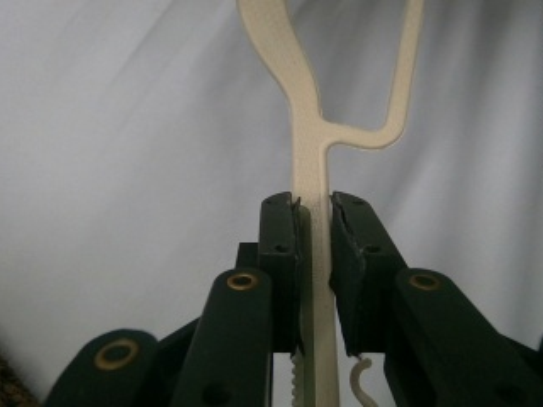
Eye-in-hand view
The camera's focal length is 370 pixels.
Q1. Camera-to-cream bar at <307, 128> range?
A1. 0.109 metres

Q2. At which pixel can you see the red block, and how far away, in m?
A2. not in view

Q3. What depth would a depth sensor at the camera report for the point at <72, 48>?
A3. 0.215 metres

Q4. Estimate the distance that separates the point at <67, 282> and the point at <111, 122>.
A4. 0.085 metres

